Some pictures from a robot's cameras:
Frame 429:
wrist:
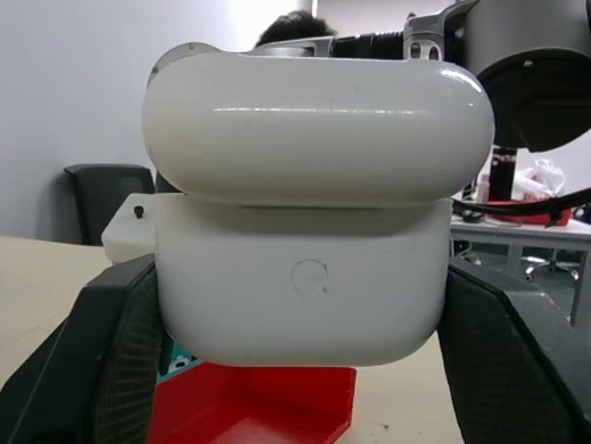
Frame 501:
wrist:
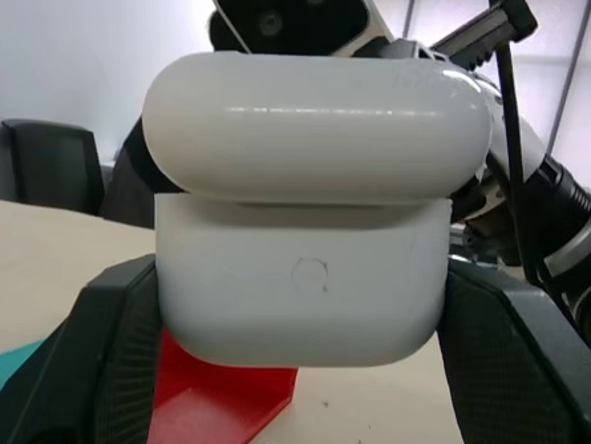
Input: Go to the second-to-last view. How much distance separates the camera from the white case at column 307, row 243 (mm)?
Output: Seen from the camera, the white case at column 307, row 243 lies at a depth of 85 mm.
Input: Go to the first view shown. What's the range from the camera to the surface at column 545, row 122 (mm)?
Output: The surface at column 545, row 122 sits 284 mm from the camera.
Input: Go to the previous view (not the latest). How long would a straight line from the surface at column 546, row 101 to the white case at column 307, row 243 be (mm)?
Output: The segment joining the surface at column 546, row 101 and the white case at column 307, row 243 has a length of 236 mm.
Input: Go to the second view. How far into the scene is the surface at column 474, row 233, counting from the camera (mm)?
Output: The estimated depth of the surface at column 474, row 233 from the camera is 296 mm.
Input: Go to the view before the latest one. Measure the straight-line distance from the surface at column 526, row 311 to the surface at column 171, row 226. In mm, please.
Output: The surface at column 171, row 226 lies at a distance from the surface at column 526, row 311 of about 55 mm.
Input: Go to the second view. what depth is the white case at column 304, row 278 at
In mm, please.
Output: In camera coordinates, the white case at column 304, row 278 has a depth of 86 mm.
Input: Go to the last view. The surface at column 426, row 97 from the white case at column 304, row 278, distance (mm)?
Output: distance from the surface at column 426, row 97 to the white case at column 304, row 278 is roughly 34 mm
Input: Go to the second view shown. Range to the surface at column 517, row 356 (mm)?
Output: The depth at the surface at column 517, row 356 is 68 mm.
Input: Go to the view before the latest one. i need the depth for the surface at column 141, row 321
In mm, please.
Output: In camera coordinates, the surface at column 141, row 321 has a depth of 80 mm.
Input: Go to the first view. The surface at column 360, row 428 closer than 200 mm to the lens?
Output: no
